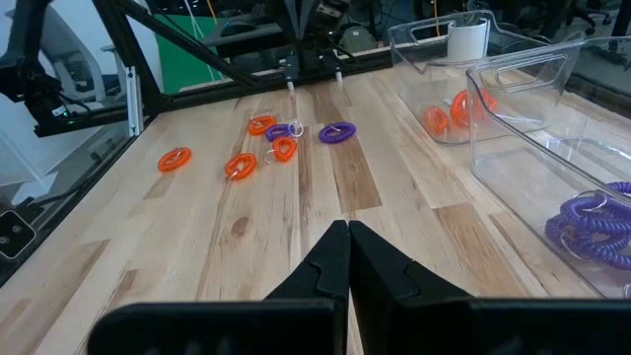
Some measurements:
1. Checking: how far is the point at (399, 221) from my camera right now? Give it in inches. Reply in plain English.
It's 12.3 in away.
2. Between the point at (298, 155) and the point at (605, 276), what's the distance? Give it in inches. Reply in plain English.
It's about 13.7 in.
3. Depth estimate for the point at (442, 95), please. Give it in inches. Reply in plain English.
17.8 in, roughly.
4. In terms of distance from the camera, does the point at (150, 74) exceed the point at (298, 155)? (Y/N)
Y
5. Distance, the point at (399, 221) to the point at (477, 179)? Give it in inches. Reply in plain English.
It's about 4.2 in.
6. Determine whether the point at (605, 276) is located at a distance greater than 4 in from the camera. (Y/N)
Y
